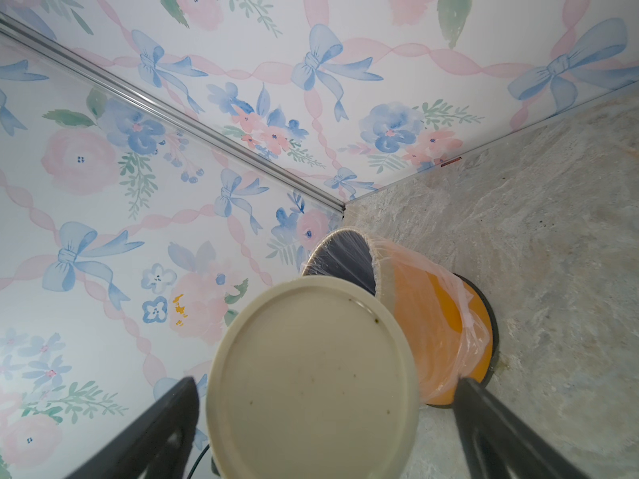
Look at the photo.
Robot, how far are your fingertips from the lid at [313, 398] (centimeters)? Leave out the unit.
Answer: 0.9
